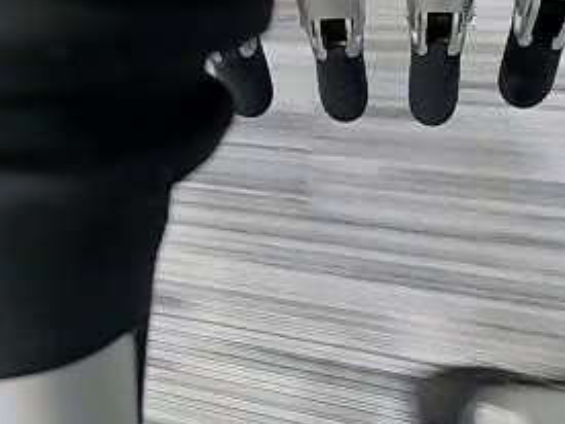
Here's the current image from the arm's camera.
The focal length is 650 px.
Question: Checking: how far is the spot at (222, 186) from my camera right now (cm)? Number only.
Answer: 68.9

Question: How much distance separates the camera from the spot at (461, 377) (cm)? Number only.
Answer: 55.9

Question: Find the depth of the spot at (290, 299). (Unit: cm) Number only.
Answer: 64.0

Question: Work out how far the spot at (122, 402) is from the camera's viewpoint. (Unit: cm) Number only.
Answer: 7.9

